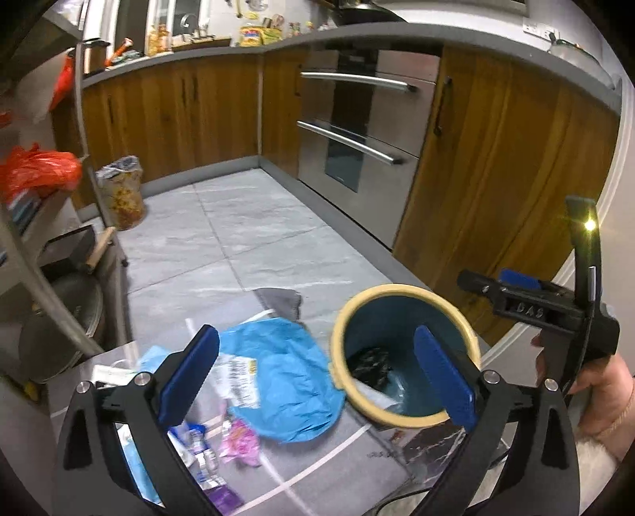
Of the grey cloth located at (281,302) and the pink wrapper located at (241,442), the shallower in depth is the pink wrapper.
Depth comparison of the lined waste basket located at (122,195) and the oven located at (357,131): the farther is the lined waste basket.
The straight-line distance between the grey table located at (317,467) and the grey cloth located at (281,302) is 32.4 cm.
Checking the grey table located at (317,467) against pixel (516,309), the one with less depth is pixel (516,309).
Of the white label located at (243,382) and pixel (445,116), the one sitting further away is pixel (445,116).
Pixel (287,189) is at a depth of 125.3 cm.
